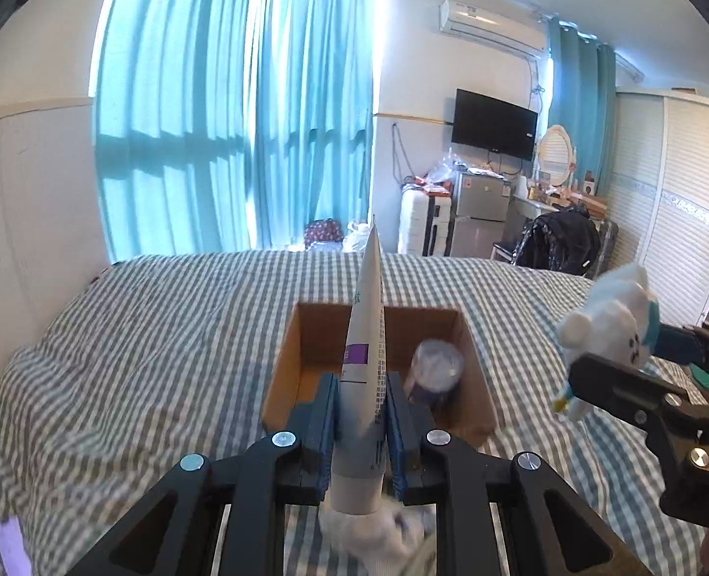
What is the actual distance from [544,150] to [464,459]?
264.6cm

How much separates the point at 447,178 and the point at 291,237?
131.3cm

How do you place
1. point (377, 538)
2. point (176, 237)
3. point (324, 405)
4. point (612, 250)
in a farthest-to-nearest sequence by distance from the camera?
point (612, 250), point (176, 237), point (377, 538), point (324, 405)

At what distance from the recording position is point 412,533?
0.178m

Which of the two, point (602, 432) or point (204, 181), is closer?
point (602, 432)

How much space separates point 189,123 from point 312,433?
149.0 centimetres

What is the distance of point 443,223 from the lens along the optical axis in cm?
188.0

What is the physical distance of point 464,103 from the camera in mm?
1798

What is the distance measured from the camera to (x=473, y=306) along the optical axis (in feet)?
1.782

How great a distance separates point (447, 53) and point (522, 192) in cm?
122.8

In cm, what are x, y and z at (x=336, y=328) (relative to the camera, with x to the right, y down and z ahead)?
(-2.5, 5.4, 39.8)

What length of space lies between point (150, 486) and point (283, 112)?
92.01 inches

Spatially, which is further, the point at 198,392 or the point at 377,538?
the point at 198,392

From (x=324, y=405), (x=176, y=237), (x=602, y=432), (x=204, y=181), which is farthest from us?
(x=204, y=181)

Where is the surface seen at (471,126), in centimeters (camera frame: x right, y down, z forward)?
(85.7, -121.2, 188.6)

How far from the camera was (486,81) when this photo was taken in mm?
1749

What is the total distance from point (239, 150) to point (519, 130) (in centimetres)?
210.4

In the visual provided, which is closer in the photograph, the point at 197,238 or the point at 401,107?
the point at 197,238

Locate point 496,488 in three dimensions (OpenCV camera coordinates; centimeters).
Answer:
(3.7, 5.1, 5.8)

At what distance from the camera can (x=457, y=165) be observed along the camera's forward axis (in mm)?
1886

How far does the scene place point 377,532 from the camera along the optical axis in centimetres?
17.6

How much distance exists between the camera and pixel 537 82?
67.29 inches

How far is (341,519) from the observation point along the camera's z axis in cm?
18.9
